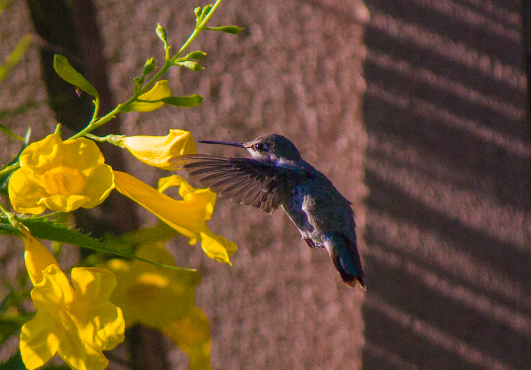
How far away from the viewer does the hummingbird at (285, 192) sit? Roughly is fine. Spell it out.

Two hundred fifty-seven millimetres

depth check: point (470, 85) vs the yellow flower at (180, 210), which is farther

Point (470, 85)

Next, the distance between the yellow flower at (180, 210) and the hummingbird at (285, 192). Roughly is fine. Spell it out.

Sixty-six millimetres

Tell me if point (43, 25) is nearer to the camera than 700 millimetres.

Yes

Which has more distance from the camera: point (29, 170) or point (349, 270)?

Point (349, 270)

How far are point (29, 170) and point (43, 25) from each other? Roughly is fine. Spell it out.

One hundred eighty-two millimetres

